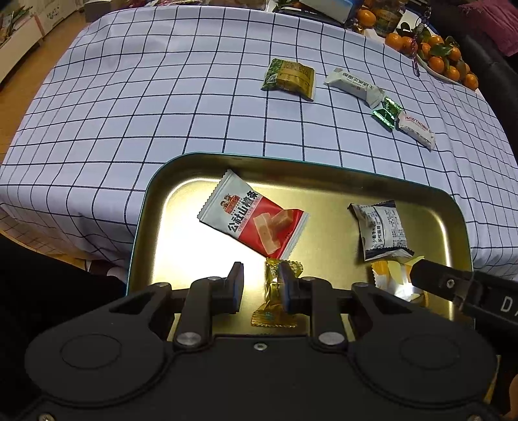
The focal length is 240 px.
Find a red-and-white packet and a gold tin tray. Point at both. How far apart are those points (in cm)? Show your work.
Red-and-white packet: pixel (234, 209), depth ≈ 18.9 cm
Gold tin tray: pixel (177, 250), depth ≈ 18.2 cm
Gap across the image ≈ 5.6 cm
Depth gap = 18.9 - 18.2 = 0.7 cm
Distance = √(gap across the image² + depth gap²) = √(5.6² + 0.7²) = 5.6 cm
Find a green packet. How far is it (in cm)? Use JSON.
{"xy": [292, 76], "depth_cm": 25.9}
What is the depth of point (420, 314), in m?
0.062
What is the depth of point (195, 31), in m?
0.300
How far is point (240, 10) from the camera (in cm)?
29.0
